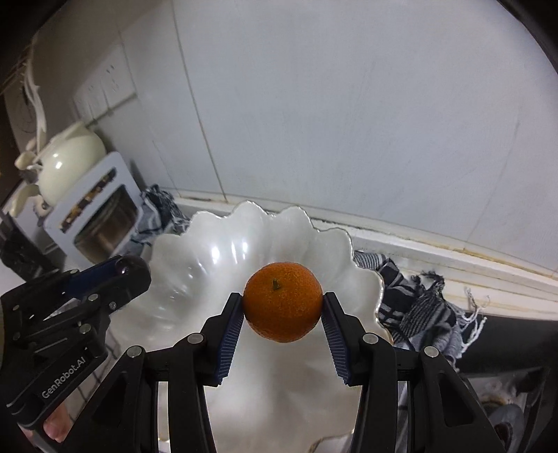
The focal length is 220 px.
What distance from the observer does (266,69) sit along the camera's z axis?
0.148 metres

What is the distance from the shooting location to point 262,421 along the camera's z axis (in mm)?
151

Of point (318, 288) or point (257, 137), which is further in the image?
point (257, 137)

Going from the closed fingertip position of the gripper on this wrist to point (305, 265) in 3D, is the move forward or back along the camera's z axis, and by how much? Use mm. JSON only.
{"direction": "forward", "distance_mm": 120}

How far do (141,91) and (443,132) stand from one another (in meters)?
0.355

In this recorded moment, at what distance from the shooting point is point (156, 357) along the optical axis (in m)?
0.064

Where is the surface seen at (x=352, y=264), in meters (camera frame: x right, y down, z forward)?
(0.070, 0.025, 0.205)

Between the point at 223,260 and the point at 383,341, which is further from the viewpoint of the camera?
the point at 223,260

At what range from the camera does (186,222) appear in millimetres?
320

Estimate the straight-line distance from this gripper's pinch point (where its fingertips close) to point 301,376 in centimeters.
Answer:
11.2

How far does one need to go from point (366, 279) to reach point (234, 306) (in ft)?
0.440

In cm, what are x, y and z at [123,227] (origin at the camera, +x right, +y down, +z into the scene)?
(-30.3, -2.4, 32.8)

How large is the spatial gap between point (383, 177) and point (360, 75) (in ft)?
0.338

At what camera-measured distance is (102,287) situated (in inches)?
3.58

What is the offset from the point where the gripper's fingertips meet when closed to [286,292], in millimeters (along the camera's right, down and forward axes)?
(1, -11, -25)

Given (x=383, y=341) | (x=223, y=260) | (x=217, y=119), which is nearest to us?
(x=383, y=341)

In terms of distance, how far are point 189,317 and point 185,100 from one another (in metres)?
0.263

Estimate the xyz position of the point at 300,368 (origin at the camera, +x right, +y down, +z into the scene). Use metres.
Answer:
(0.018, 0.129, 0.186)

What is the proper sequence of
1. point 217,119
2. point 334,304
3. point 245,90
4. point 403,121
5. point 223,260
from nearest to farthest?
point 334,304 < point 403,121 < point 245,90 < point 217,119 < point 223,260

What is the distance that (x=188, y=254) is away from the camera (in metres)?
0.257

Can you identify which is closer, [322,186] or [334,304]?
[334,304]

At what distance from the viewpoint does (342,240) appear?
0.217m

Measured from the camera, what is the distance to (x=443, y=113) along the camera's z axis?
117 millimetres

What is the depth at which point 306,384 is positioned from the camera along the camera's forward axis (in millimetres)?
172

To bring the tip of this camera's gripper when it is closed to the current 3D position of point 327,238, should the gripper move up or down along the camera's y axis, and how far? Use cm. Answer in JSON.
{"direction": "up", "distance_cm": 3.8}

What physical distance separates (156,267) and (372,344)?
0.252 metres

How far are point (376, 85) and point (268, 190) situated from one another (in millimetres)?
179
